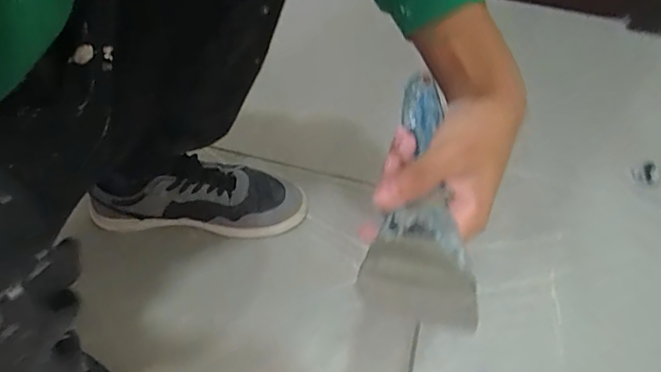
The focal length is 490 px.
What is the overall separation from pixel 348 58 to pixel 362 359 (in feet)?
1.351

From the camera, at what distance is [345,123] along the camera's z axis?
72.9 cm

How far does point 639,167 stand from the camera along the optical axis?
785 millimetres

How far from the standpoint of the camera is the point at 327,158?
0.745m

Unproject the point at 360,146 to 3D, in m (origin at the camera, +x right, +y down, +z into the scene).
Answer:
(0.044, -0.058, 0.722)

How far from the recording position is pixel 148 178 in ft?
1.963

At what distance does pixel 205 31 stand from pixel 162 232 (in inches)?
11.86

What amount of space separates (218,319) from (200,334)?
1.06 inches

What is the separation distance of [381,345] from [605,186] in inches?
21.83

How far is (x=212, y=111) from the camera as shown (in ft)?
1.774

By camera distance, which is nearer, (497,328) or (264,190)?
(497,328)

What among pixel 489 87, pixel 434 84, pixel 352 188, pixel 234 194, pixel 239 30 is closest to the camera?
pixel 489 87

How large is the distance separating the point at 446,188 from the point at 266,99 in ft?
1.581

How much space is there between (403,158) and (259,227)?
35.3cm

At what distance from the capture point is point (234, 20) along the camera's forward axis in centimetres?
44.4

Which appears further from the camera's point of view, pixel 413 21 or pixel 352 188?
pixel 352 188

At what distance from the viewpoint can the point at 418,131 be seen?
0.354m

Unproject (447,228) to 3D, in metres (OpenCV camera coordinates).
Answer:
(0.076, 0.028, 0.319)

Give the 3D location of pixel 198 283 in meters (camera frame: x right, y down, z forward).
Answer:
(-0.168, 0.124, 0.625)

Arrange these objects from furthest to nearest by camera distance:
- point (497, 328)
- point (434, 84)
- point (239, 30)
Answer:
point (497, 328), point (239, 30), point (434, 84)

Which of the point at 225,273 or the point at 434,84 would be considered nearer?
the point at 434,84

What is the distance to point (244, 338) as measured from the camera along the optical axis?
597mm

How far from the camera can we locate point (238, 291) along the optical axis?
24.61 inches
